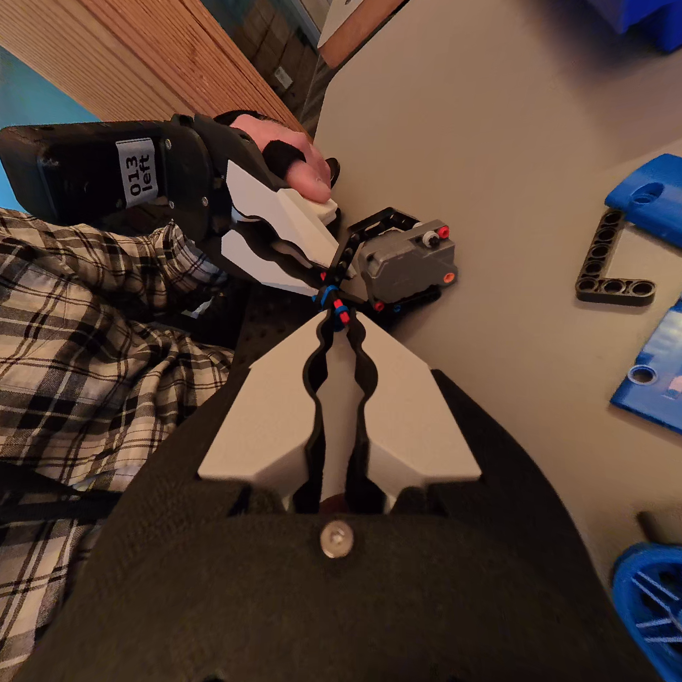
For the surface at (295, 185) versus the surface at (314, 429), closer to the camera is the surface at (314, 429).
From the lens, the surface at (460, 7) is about 27.4 cm away.
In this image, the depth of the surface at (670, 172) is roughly 11.1 cm.
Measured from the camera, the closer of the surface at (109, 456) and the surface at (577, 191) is the surface at (577, 191).
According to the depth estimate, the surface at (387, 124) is 28.2 cm from the camera.
